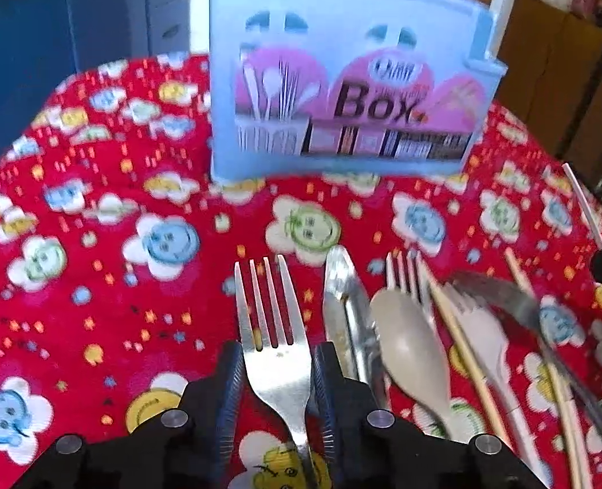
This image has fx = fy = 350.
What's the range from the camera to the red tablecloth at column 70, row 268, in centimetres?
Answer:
Close to 15.4 centimetres.
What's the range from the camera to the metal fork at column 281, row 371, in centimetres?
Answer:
Close to 12.8 centimetres.
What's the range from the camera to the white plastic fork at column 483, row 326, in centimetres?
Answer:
Close to 16.1 centimetres.
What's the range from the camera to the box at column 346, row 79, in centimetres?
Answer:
Close to 17.9 centimetres.
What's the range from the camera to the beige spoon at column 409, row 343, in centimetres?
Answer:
Close to 14.8 centimetres.
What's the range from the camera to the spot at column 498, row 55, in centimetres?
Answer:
Close to 106.2 centimetres.
